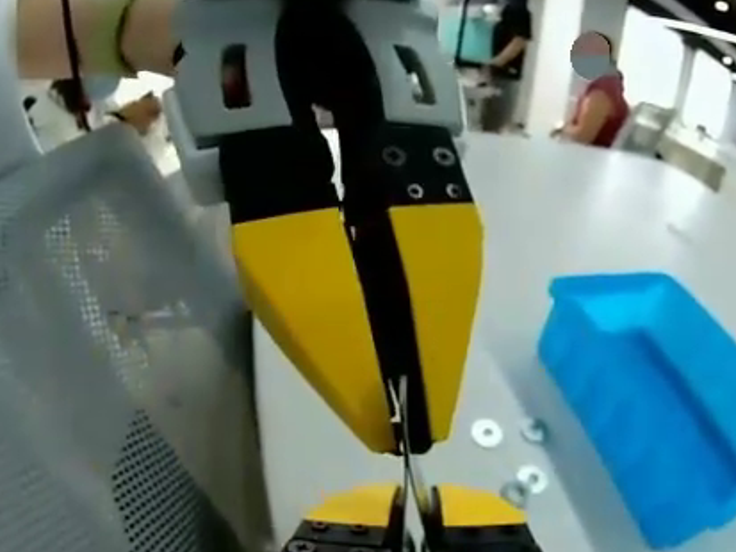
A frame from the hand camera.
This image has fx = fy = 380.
the surface at (613, 113) behind the blue container at (670, 401) (depth):
118.5 cm
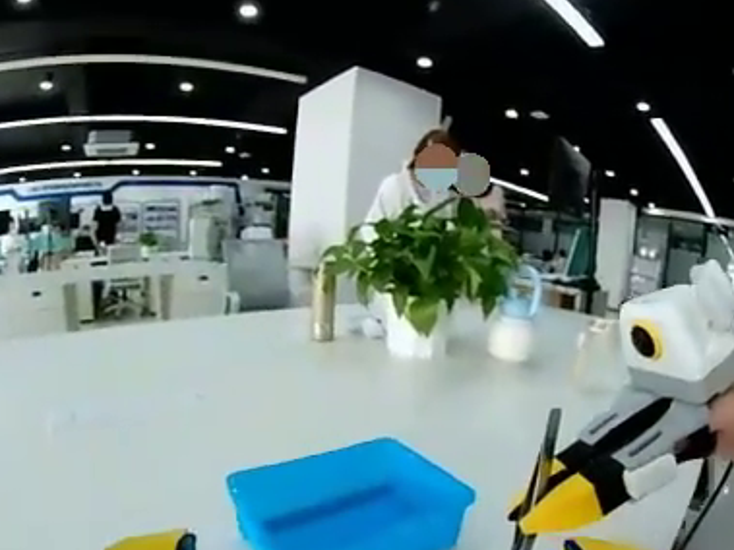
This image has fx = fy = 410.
the surface at (165, 212) behind the surface at (597, 483) (depth):
463.0 cm
